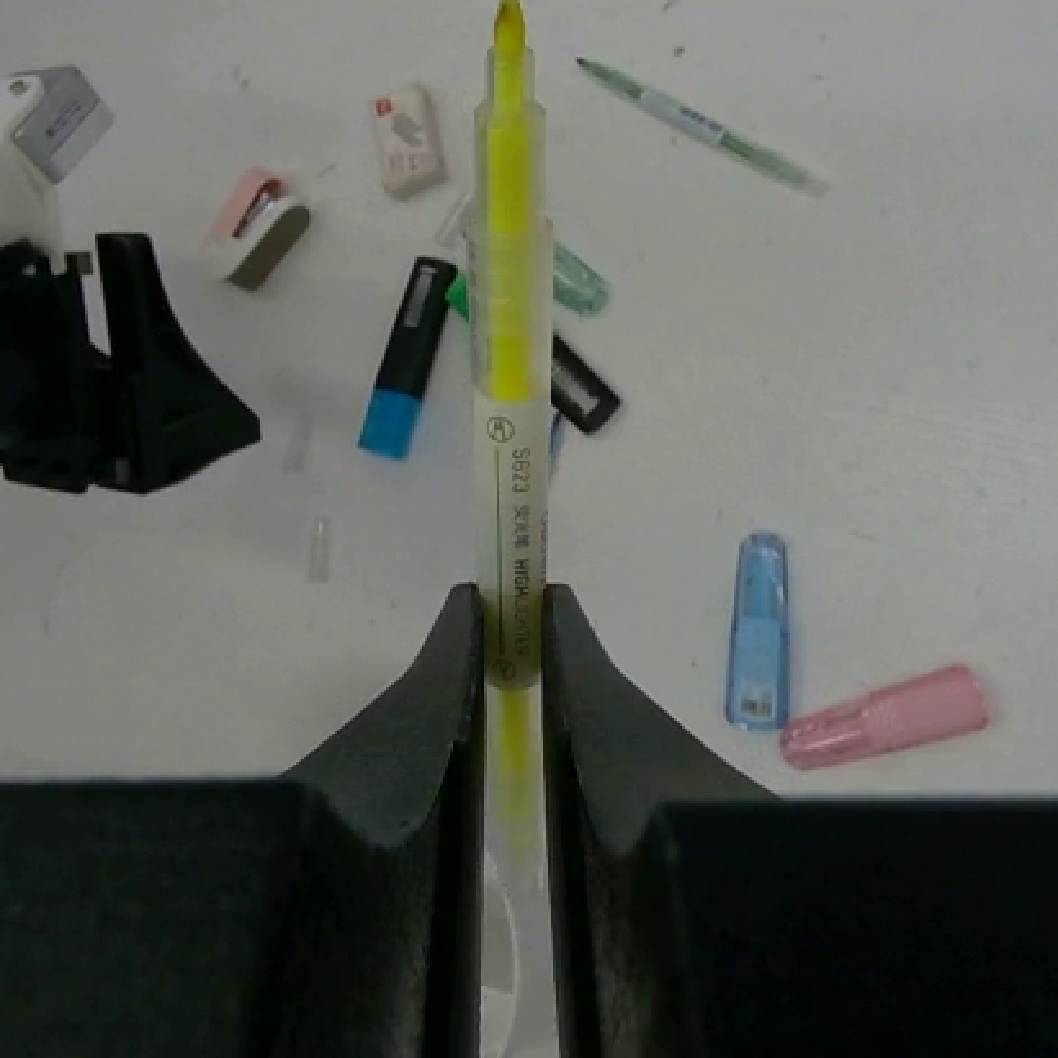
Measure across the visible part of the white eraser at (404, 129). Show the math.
Real span ≈ 5.5 cm
Edge pixels: (397, 94), (417, 192)
Span in the image = sqrt((417 - 397)^2 + (192 - 94)^2) = 100 px
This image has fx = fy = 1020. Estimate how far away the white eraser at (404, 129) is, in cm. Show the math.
Distance from the camera = focal length * real span / span in the image = 1020 * 5.5 / 100 = 56.1 cm
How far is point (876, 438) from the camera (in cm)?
44.8
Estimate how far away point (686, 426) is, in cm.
47.9
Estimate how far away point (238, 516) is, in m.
0.560
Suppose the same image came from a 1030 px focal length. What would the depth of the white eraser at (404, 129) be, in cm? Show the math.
Distance from the camera = focal length * real span / span in the image = 1030 * 5.5 / 100 = 56.6 cm
